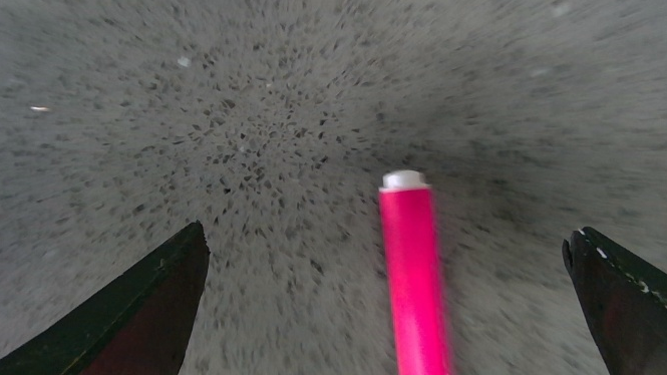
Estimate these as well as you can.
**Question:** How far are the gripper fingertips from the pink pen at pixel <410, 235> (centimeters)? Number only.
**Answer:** 2.2

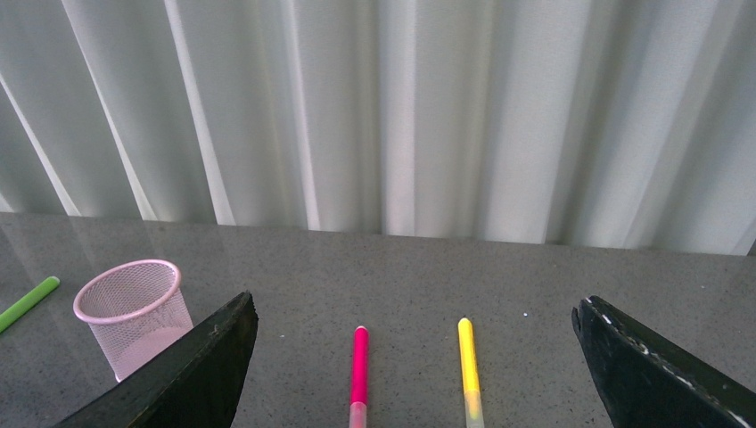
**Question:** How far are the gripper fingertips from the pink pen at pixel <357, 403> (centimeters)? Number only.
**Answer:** 29.5

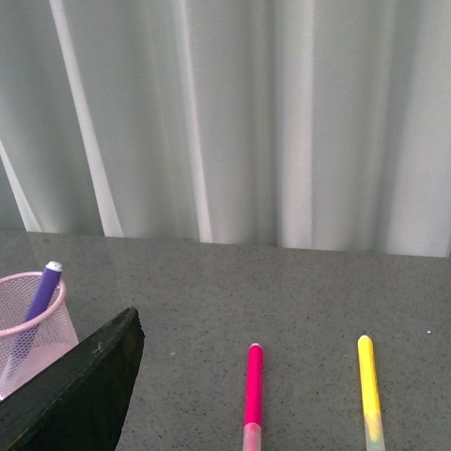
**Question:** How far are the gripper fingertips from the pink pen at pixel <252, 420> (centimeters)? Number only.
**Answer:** 29.7

